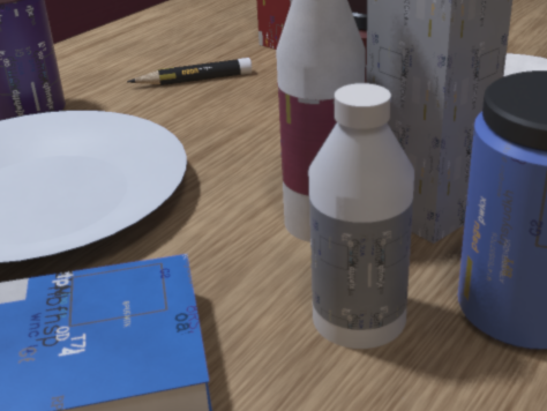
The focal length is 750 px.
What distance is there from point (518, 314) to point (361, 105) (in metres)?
0.156

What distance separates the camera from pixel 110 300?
45.2 cm

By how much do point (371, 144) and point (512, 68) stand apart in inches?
18.24

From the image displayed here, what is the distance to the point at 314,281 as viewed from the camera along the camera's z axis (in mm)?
451

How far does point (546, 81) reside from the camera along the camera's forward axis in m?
0.414

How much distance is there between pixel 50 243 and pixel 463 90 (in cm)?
31.3

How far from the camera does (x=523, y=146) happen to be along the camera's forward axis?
14.97 inches

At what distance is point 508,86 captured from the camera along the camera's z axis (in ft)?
1.348

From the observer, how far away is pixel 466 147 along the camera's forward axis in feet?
1.699

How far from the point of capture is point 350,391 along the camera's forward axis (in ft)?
1.391

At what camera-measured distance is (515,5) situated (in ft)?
3.290

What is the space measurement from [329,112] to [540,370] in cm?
20.6

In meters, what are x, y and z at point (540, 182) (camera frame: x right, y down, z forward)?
(0.138, -0.012, 0.380)

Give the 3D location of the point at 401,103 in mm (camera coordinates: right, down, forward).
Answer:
(88, -71, 511)
